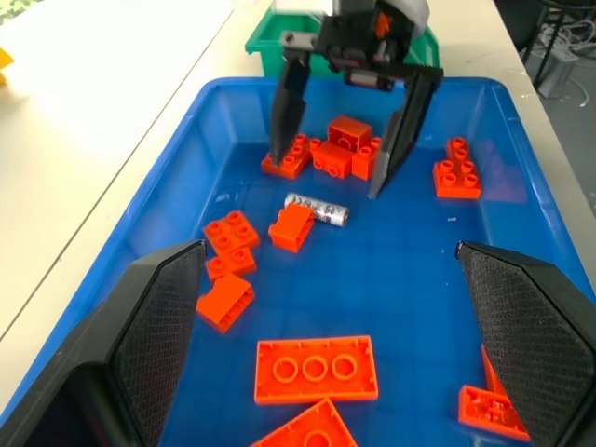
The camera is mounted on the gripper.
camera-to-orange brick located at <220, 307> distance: 21.2 cm
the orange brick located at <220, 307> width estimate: 2.2 cm
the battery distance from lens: 25.5 cm
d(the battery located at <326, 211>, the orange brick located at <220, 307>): 9.7 cm
